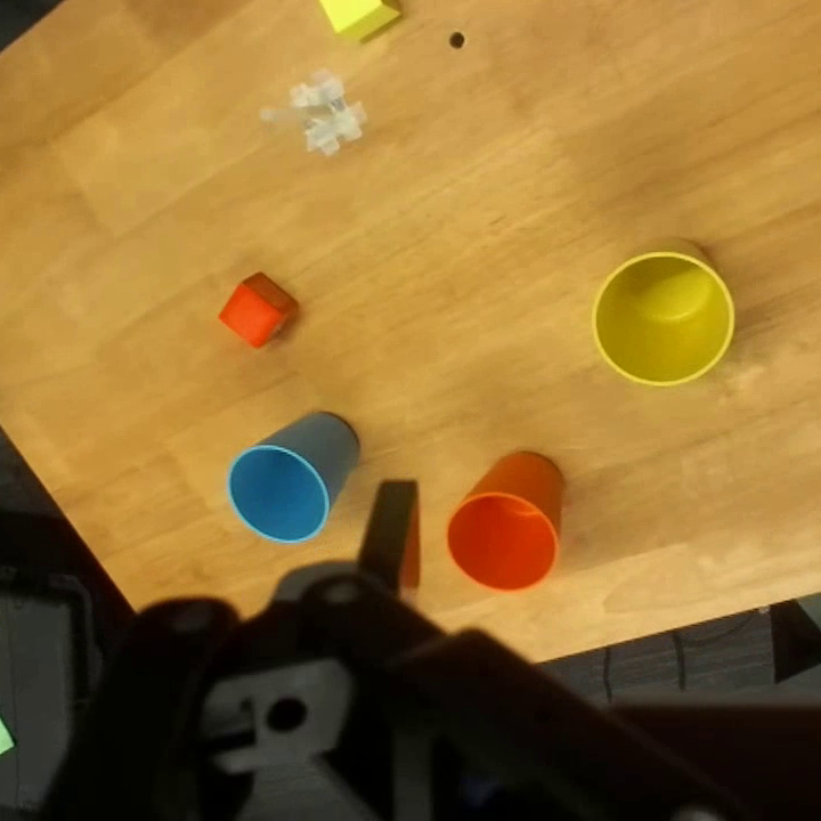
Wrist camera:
Supposing the image were spun a quarter turn twice, would the orange cup at pixel (502, 551) lie to the right or left of the small red block at pixel (258, 309)? Left.
Suppose the image is mirrored top-to-bottom; is the orange cup at pixel (502, 551) then positioned higher in it than the yellow cup at pixel (664, 317)? Yes.
If this photo were cropped to just its left half, would most of the yellow cup at pixel (664, 317) survive the crop? No.
Which way, left or right, would the small red block at pixel (258, 309) travel in the picture if someone kicked it straight away from the orange cup at pixel (502, 551)? Left.
If the robot finishes with the blue cup at pixel (283, 500) and moves on to the yellow cup at pixel (664, 317), is its sideways motion in the image to the left or right? Right.
